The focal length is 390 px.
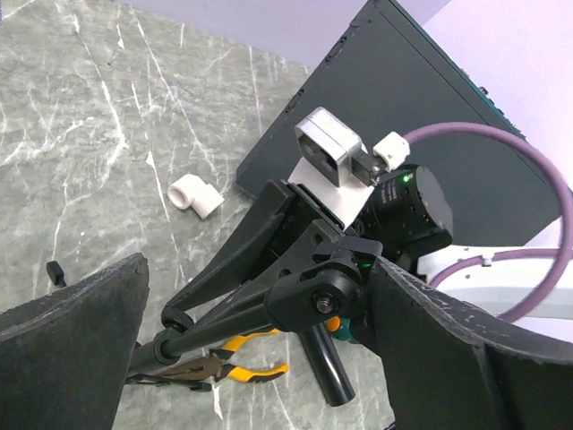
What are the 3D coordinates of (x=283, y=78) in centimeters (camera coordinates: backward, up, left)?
(-79.2, 27.9, 0.7)

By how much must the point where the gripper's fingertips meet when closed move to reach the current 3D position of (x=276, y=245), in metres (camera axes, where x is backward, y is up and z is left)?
(-0.142, -0.004, -0.003)

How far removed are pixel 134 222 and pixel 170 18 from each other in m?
0.399

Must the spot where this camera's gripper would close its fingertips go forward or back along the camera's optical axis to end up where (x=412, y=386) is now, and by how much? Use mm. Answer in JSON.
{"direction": "back", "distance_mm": 47}

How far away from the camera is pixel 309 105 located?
487 mm

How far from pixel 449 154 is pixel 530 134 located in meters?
0.331

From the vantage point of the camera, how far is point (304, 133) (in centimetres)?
25.4

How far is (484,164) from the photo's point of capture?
55.3 cm

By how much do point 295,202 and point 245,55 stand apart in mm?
557

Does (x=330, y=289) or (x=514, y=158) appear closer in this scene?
(x=330, y=289)

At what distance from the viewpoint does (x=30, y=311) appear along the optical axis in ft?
0.285

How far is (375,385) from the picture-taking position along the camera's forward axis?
566 mm

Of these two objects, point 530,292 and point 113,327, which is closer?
point 113,327

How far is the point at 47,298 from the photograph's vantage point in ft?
0.313

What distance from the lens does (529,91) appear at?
2.469 ft

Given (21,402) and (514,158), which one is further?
(514,158)

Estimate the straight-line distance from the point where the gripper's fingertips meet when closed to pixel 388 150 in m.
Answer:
0.138

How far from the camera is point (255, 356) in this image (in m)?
0.458

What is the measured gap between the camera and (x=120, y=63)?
52.9 centimetres

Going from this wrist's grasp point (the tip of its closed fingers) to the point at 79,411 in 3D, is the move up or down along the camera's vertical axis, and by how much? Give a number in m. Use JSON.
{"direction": "down", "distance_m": 0.031}

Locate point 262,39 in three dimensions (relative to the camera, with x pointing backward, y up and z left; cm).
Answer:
(-77.0, 34.9, 4.8)

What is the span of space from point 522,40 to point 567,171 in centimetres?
26.7

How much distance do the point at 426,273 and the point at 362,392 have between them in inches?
10.67

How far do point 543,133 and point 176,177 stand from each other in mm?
678

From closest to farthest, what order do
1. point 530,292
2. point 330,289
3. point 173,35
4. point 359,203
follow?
point 330,289, point 359,203, point 530,292, point 173,35

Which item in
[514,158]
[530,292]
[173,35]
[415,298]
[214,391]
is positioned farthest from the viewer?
[173,35]

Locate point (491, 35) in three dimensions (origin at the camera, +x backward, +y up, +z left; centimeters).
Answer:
(-79.5, 36.4, -41.6)
